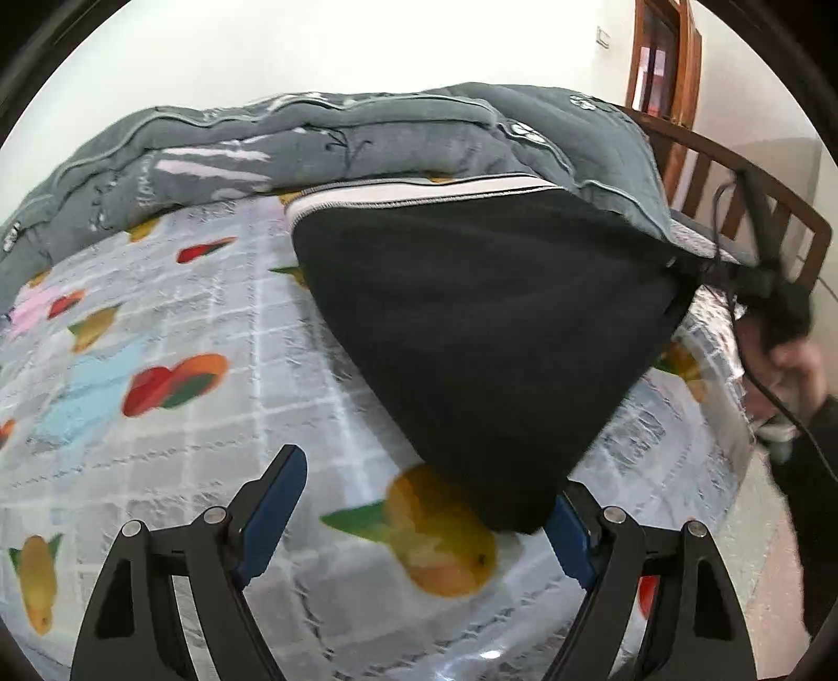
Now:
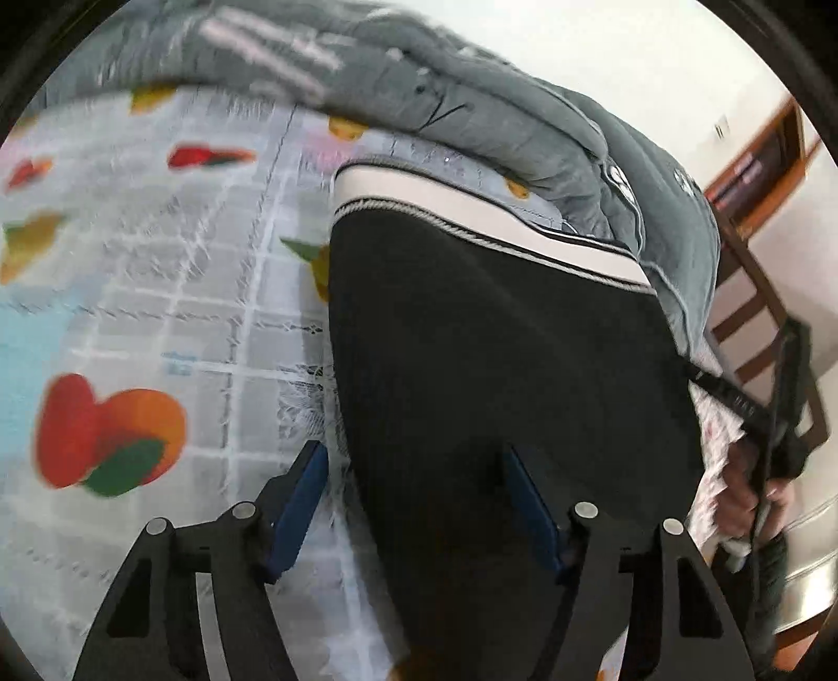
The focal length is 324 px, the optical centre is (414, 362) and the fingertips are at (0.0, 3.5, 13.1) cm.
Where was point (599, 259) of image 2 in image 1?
[497, 183]
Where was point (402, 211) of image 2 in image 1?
[325, 208]
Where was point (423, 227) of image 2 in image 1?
[345, 212]
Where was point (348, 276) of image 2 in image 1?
[313, 265]
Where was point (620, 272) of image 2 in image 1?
[520, 184]
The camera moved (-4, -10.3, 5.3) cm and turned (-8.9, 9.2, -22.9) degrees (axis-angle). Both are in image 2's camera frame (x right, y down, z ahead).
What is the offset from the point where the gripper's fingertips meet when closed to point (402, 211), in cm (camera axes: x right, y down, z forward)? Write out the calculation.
Match in image 1: (325, 208)
Lens distortion: too large to triangulate
Estimated depth ≈ 15.0 cm
Right of the camera ≈ -0.6 cm
Down from the camera ≈ -7.6 cm
Offset = (right, down, depth) − fingertips = (-0.6, -7.6, 15.0) − (0.0, 3.5, 13.1) = (-0.6, -11.1, 1.9) cm
Would closing now pinch that exact spot? no
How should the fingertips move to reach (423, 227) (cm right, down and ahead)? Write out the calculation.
Match in image 1: (345, 212)
Lens distortion: too large to triangulate
Estimated depth ≈ 15.0 cm
Right of the camera ≈ 0.5 cm
Down from the camera ≈ -6.7 cm
Offset = (right, down, depth) − fingertips = (0.5, -6.7, 15.0) − (0.0, 3.5, 13.1) = (0.5, -10.2, 1.9) cm
Would closing now pinch that exact spot? no
